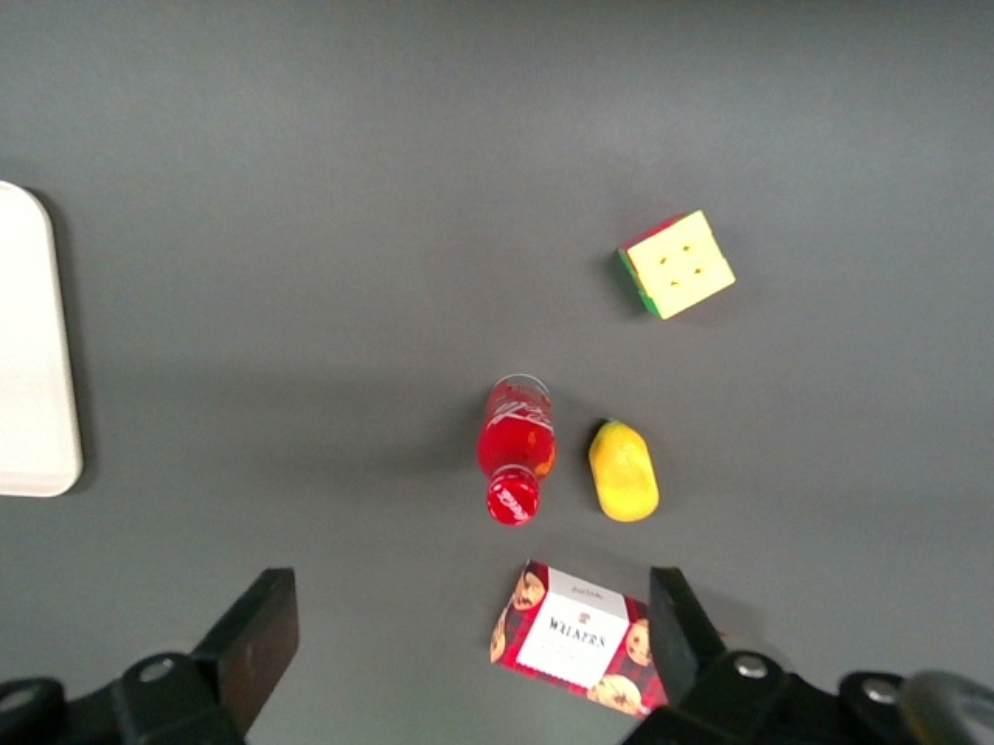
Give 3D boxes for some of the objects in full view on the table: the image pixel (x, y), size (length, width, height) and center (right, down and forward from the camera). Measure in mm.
- red bottle: [516, 447]; [46, 42, 192]; [14, 37, 404] mm
- yellow mango: [626, 486]; [74, 46, 49]; [99, 75, 482] mm

